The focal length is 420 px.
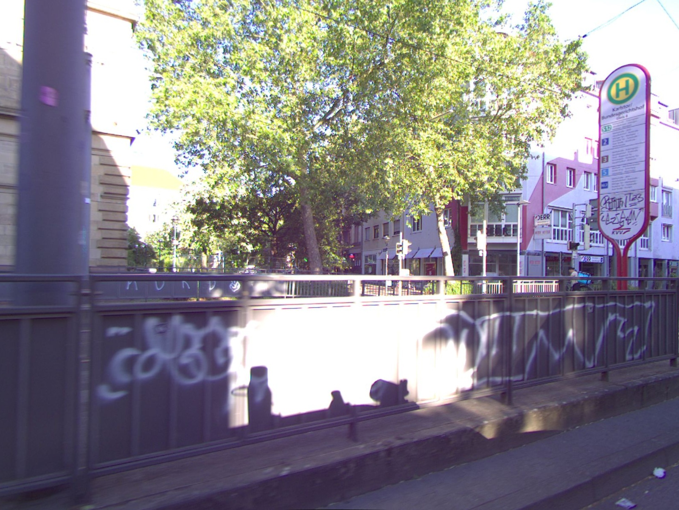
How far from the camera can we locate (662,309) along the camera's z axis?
4654 millimetres

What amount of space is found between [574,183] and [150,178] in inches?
2838

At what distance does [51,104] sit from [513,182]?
85.6 ft

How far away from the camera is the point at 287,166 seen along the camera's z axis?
17.7m

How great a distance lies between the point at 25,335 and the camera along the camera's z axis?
23.9 feet

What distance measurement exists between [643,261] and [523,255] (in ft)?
60.6

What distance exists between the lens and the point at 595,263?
133 feet

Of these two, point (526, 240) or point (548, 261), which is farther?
point (548, 261)

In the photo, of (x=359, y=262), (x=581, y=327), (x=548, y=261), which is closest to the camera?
(x=581, y=327)

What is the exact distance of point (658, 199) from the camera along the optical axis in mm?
41341

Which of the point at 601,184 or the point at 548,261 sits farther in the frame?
the point at 548,261

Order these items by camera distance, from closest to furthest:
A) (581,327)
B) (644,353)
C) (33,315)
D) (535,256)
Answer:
(581,327)
(644,353)
(33,315)
(535,256)

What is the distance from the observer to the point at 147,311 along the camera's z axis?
383 inches

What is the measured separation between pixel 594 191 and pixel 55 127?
5412mm

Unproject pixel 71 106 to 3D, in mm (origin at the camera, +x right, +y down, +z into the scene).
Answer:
(-1294, -684, 2008)

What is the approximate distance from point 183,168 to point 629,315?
76.0 feet

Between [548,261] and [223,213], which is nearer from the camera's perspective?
[223,213]

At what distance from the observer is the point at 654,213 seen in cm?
4042

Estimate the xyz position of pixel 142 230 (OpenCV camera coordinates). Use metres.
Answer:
(-36.83, -4.42, 77.74)

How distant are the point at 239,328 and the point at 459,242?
2525 cm

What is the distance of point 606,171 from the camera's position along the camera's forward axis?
16.3 ft

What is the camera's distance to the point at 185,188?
2670 inches

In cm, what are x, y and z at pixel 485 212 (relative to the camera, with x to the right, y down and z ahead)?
(1047, -292, 3002)
